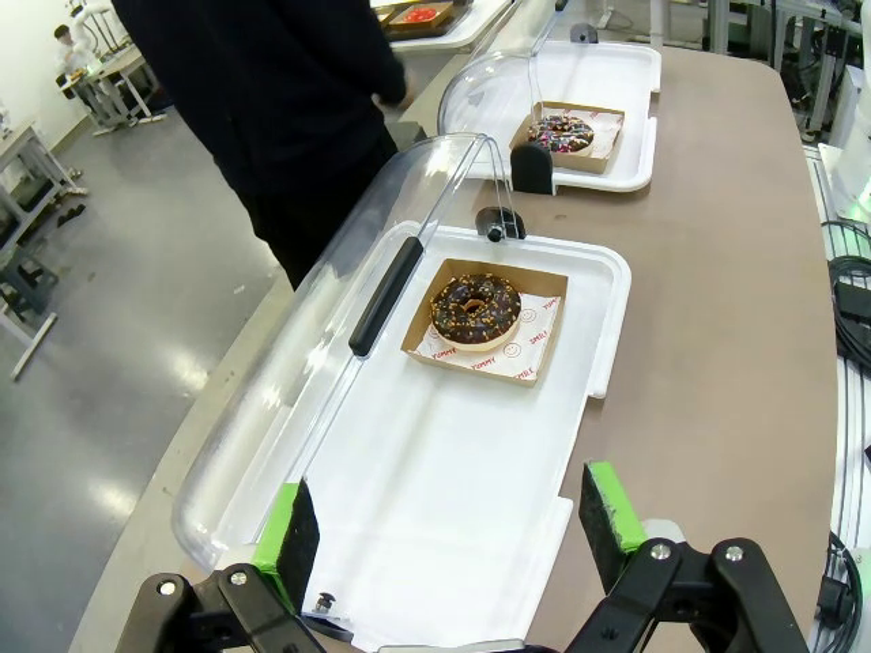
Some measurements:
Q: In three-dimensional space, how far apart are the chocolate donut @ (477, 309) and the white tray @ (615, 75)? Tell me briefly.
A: Estimated: 57.9 centimetres.
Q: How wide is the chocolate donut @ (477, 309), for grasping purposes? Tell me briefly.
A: About 8.8 centimetres across.
